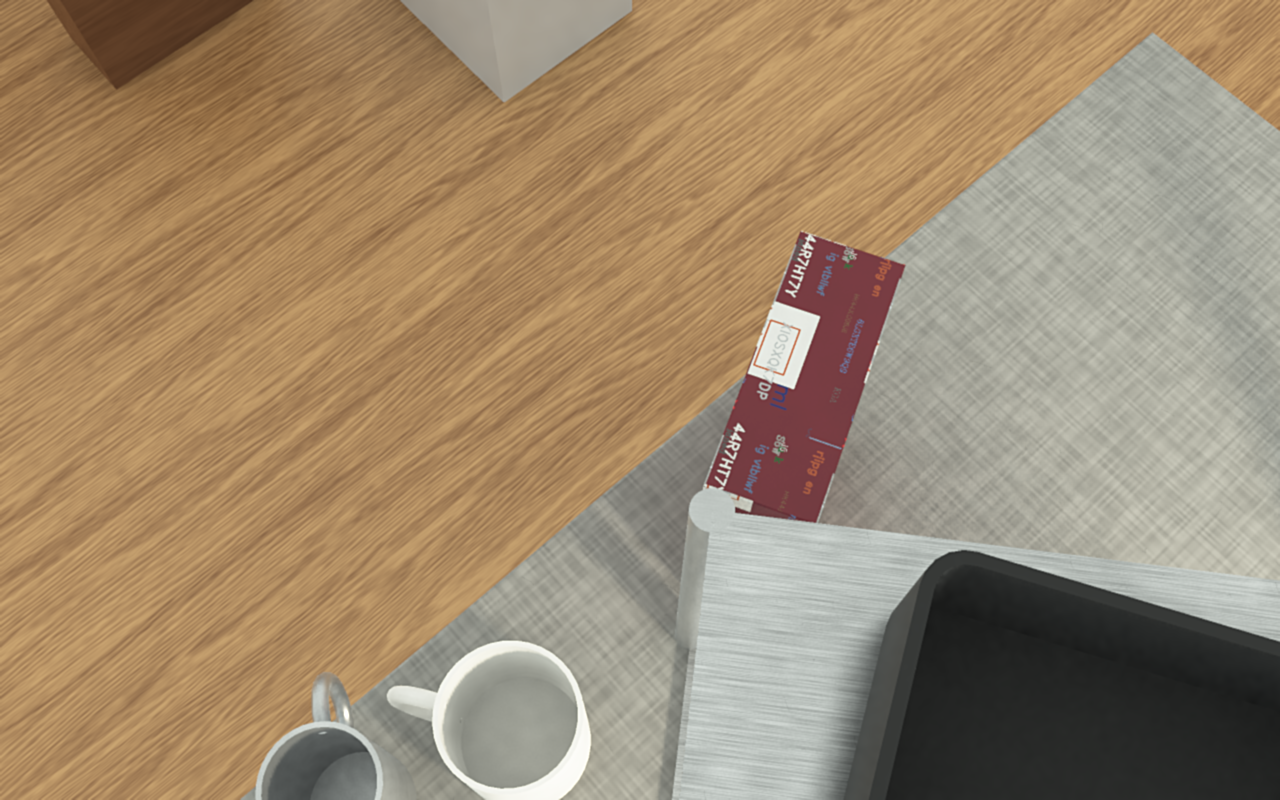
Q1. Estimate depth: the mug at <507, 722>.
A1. The camera is separated from the mug at <507, 722> by 0.81m.

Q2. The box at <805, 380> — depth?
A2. The camera sees the box at <805, 380> at a depth of 0.66m.

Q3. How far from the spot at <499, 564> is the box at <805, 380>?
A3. Going straight from the box at <805, 380> to the spot at <499, 564> covers 1.08m.

